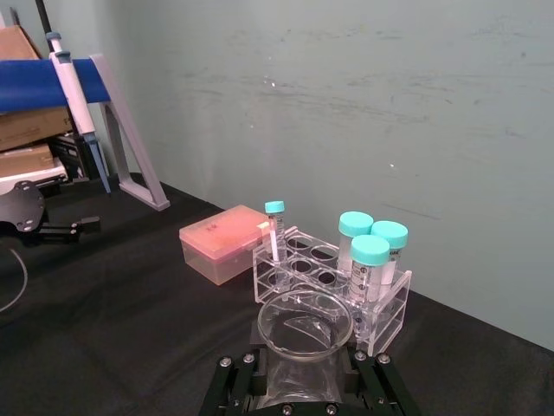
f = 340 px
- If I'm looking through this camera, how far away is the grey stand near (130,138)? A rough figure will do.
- 0.61m or so.
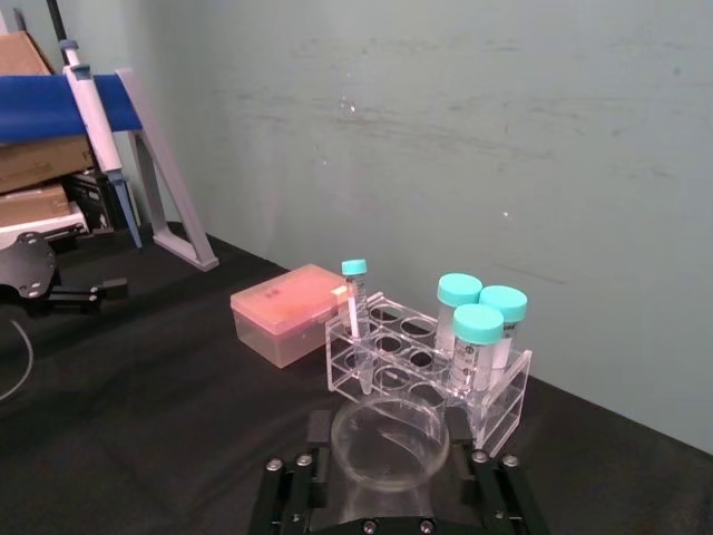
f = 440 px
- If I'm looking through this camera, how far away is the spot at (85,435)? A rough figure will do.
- 0.37m or so.
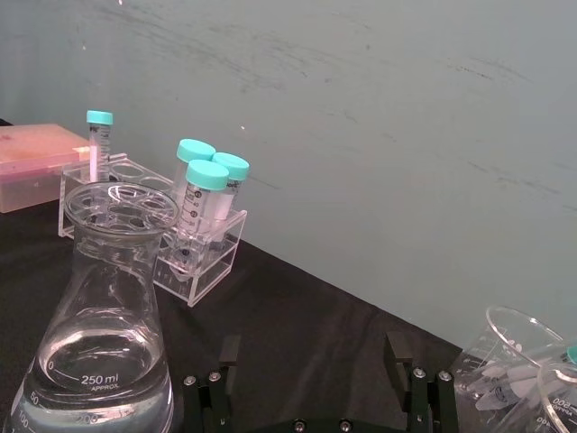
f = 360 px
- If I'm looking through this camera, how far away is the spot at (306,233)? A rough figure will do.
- 0.74m or so.
